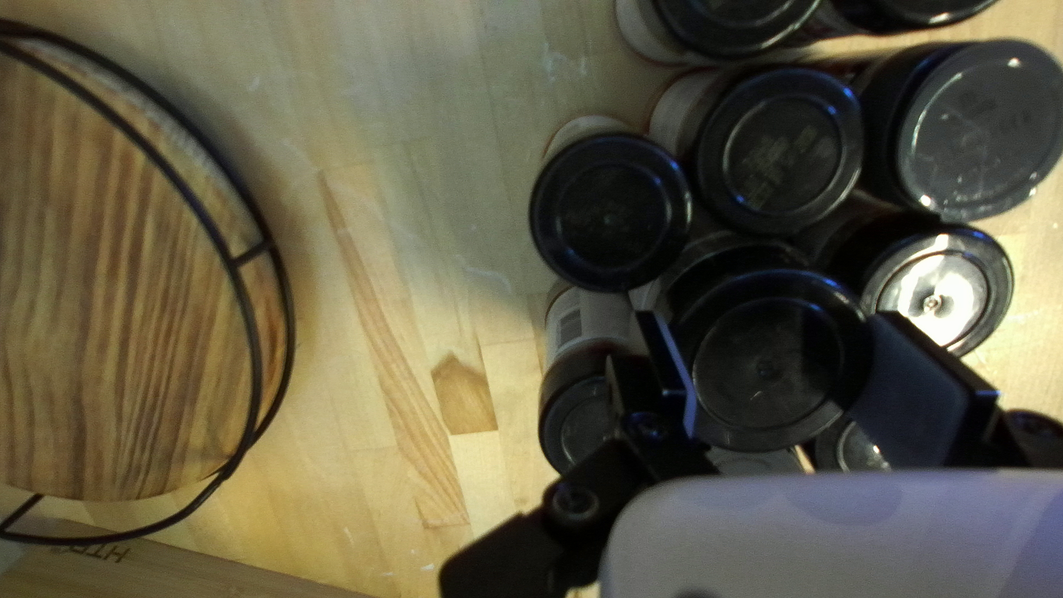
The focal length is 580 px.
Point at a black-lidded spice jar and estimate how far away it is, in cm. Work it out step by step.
Position in the image: (961, 100)
Opposite edges: (934, 43), (962, 222)
Apparent span = sqrt((962 - 934)**2 + (222 - 43)**2) = 181 px
Physical span ~ 4.5 cm
Distance from the camera = focal length * physical span / apparent span = 580 * 4.5 / 181 = 14.4 cm
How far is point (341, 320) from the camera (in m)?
0.292
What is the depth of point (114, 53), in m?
0.249
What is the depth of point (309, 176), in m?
0.266
